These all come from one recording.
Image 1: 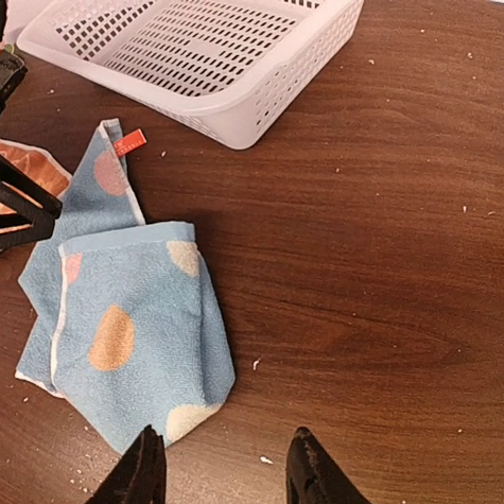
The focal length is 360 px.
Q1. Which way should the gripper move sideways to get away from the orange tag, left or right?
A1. right

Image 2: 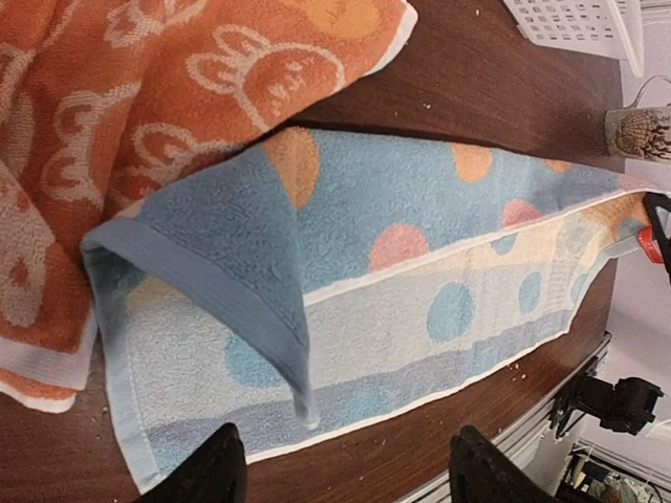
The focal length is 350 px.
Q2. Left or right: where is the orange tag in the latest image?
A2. right

